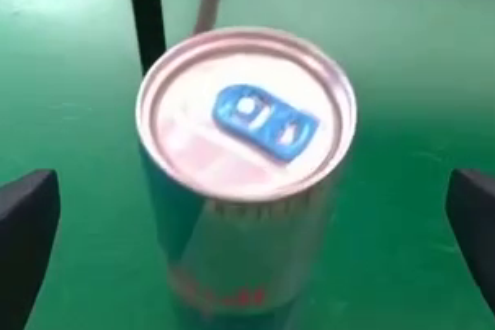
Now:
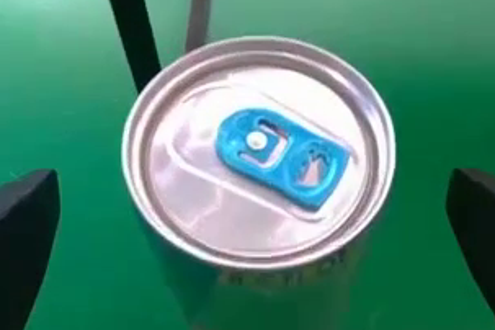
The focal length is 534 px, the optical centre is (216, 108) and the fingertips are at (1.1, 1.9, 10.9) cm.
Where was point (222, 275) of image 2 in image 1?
[208, 204]
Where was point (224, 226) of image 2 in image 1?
[213, 167]
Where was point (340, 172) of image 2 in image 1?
[311, 135]
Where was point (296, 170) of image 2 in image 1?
[275, 131]
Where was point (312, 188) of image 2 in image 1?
[287, 145]
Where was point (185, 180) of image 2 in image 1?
[184, 132]
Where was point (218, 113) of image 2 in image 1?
[215, 85]
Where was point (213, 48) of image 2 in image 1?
[214, 34]
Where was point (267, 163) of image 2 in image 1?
[252, 124]
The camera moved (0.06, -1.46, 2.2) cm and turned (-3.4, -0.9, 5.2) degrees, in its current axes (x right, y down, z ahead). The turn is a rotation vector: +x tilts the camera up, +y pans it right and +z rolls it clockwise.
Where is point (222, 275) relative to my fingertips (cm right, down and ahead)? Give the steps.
In image 1: (208, 204)
Lens distortion: small
With the camera's turn undone = (208, 204) rotated by (3.4, 0.9, -5.2) degrees = (224, 172)
Shift in y = 172 - 275 = -103 px
Pixels from centre = 172 - 108 = 64 px
Depth = (focal length * move down - pixels from centre * move ahead) / shift = (534 * (-1.46) - 64 * 2.2) / (-103) = (-779.64 - 140.8) / (-103) = -920.44 / (-103) = 8.9 cm
Right of the camera = (x - centre x) * depth / focal length = (222 - 216) * 8.9 / 534 = 0.1 cm
Down from the camera = (y - centre y) * depth / focal length = (275 - 108) * 8.9 / 534 = 2.8 cm
From the fingertips = (right, down, depth) - fingertips = (0.1, 2.8, 8.9) - (1.1, 1.9, 10.9) = (-1.0, 0.9, -2.0) cm
Between the fingers? yes
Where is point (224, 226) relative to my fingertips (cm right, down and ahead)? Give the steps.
In image 1: (213, 167)
Lens distortion: small
With the camera's turn undone = (213, 167) rotated by (3.4, 0.9, -5.2) degrees = (225, 135)
Shift in y = 135 - 226 = -91 px
Pixels from centre = 135 - 108 = 27 px
Depth = (focal length * move down - pixels from centre * move ahead) / shift = (534 * (-1.46) - 27 * 2.2) / (-91) = (-779.64 - 59.4) / (-91) = -839.04 / (-91) = 9.2 cm
Right of the camera = (x - centre x) * depth / focal length = (224 - 216) * 9.2 / 534 = 0.1 cm
Down from the camera = (y - centre y) * depth / focal length = (226 - 108) * 9.2 / 534 = 2.0 cm
From the fingertips = (right, down, depth) - fingertips = (0.1, 2.0, 9.2) - (1.1, 1.9, 10.9) = (-1.0, 0.1, -1.7) cm
Between the fingers? yes
